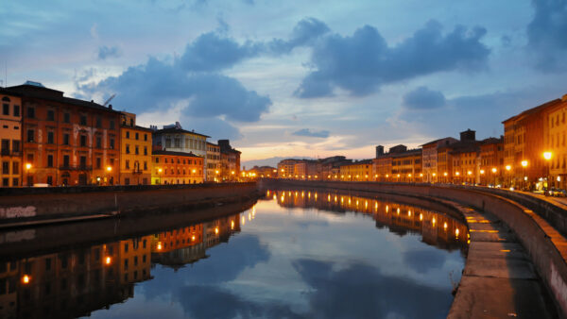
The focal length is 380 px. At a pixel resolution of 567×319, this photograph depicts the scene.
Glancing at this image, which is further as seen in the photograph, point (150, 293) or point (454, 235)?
point (454, 235)

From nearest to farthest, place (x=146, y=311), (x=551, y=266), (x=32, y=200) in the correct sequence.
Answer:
1. (x=551, y=266)
2. (x=146, y=311)
3. (x=32, y=200)

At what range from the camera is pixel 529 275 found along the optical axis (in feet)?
62.1

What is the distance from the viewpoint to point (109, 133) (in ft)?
198

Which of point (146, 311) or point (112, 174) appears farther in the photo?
point (112, 174)

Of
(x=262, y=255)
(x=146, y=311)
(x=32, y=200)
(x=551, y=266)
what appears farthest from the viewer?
(x=32, y=200)

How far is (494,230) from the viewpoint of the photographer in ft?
110

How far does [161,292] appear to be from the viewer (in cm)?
2172

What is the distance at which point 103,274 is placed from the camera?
82.3 ft

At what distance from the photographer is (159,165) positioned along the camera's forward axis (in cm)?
7812

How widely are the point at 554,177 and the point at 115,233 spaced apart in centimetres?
5145

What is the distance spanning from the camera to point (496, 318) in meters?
13.5

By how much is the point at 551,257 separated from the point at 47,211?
143 feet

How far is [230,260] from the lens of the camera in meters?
29.9

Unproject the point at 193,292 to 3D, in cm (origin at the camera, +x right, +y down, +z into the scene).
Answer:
(-516, 759, 2178)

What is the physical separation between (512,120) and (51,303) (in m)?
79.8

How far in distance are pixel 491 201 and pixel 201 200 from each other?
46443mm

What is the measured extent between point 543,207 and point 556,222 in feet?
12.7

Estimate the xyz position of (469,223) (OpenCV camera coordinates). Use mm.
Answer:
(19032, 6538, 39031)

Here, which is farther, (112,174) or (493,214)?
(112,174)

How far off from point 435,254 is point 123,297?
76.2 ft

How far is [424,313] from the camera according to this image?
17.6 meters

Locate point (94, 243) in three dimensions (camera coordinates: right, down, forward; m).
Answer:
(-16.65, 7.38, 33.62)
